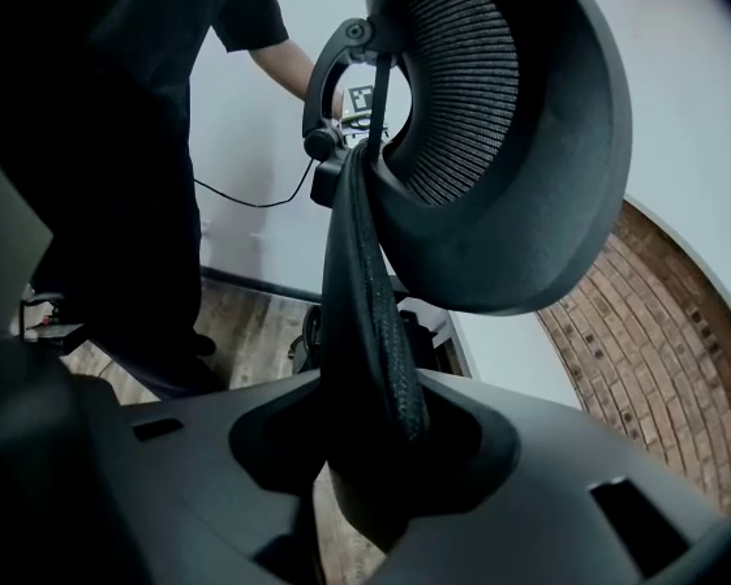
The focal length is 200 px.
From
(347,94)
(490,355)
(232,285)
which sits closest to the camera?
(347,94)

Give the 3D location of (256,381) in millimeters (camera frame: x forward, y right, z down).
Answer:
(864, -528, 430)

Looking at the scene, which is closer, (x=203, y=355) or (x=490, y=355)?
(x=490, y=355)

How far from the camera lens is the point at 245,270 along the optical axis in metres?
1.01

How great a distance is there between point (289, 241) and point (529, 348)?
3.652 ft

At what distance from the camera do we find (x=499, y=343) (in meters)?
0.53

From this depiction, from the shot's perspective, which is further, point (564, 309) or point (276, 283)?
point (276, 283)

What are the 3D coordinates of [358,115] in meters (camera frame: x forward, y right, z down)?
(0.289, -0.018, -0.331)

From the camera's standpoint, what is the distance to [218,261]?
0.95 metres

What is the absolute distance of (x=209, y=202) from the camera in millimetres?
712

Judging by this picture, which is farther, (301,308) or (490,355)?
(301,308)

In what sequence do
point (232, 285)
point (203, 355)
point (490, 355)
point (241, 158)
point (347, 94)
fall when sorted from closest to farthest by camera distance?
point (347, 94)
point (490, 355)
point (241, 158)
point (203, 355)
point (232, 285)

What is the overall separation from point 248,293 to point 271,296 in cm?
14.1

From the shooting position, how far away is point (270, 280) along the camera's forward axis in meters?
1.08

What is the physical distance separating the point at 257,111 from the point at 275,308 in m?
0.97

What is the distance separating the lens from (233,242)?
34.58 inches

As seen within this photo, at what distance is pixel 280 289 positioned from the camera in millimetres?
1145

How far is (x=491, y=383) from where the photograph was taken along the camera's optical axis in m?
0.41

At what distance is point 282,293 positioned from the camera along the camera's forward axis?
116.9cm

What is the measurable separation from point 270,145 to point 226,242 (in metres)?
0.54

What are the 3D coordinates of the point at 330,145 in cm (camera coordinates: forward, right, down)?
(25.5, -5.8, -22.3)

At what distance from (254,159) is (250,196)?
0.16 m

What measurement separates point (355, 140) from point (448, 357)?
1309mm
